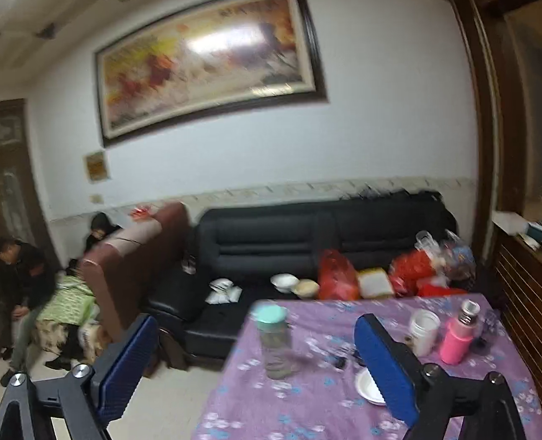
<question>Which is the more faraway one, the point at (415, 203) or the point at (322, 280)?</question>
<answer>The point at (415, 203)</answer>
<question>Can you tell how far the point at (181, 27) is from the camera, in centimeters? Roughly is fine. Spell it out.</question>
<answer>One hundred fifty-one centimetres</answer>
<question>I'm trying to figure out if the point at (59, 129) or the point at (348, 110) is closer to the camera. Which?</question>
<answer>The point at (348, 110)</answer>
<question>Depth to the point at (358, 246), please. Give it in centimeters. Roughly is fine. Spell it out.</question>
<answer>One hundred fifty-eight centimetres</answer>
